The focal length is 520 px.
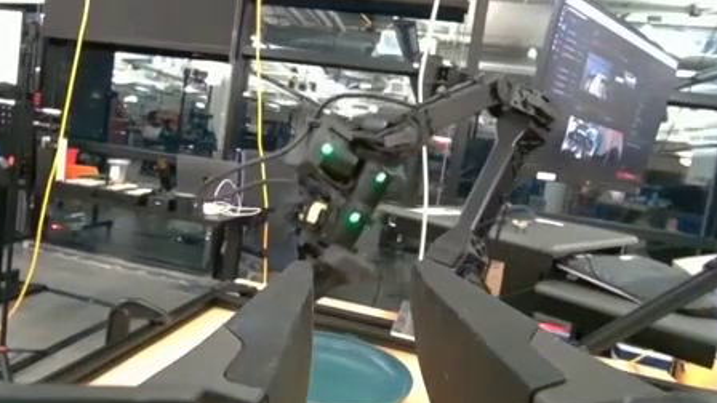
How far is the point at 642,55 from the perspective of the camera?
46.93 inches

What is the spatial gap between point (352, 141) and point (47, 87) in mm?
3316

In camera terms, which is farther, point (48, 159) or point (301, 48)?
point (301, 48)

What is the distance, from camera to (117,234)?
346.5cm

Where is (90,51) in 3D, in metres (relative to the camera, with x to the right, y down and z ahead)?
(-1.796, -1.002, 3.285)

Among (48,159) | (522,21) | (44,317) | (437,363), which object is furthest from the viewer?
(522,21)

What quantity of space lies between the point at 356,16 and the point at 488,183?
2657mm

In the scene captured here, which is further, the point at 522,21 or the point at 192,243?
the point at 192,243

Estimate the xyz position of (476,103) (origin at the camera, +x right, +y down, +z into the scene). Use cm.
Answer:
(15.4, -13.1, 70.3)

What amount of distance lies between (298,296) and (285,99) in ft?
10.832

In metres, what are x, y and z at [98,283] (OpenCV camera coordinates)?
(-1.579, 0.501, 3.010)

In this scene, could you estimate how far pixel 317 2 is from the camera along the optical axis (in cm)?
308.2

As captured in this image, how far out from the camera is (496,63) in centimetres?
305.9

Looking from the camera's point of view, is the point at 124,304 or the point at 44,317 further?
the point at 44,317

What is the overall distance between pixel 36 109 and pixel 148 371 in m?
1.797

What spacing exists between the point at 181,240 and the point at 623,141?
2865 millimetres

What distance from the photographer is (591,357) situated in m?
0.069

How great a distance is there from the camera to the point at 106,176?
7.310ft

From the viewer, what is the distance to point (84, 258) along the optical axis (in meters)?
3.438

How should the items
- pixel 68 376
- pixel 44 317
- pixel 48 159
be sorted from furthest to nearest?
pixel 44 317 > pixel 48 159 > pixel 68 376

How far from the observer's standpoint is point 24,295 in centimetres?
262.6

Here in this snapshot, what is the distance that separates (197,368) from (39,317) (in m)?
2.880

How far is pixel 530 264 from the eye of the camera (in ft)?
3.488
